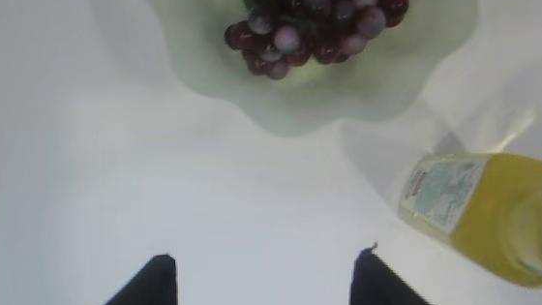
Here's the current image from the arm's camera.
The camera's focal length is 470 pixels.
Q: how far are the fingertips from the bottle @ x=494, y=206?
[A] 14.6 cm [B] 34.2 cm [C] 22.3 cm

A

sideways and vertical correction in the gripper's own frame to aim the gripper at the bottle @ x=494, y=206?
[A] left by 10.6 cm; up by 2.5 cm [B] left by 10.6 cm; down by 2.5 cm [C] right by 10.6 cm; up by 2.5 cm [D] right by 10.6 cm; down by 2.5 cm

D

